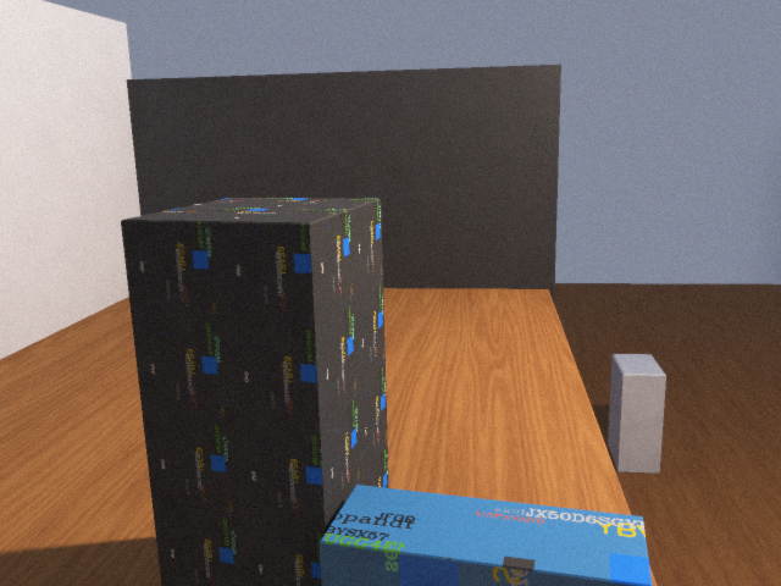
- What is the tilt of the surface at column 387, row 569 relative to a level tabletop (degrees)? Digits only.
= 90
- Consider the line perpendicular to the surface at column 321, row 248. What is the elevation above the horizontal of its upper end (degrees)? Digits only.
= 0
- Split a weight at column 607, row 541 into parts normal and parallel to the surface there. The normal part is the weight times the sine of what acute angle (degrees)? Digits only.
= 90
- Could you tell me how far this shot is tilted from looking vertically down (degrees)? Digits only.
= 77
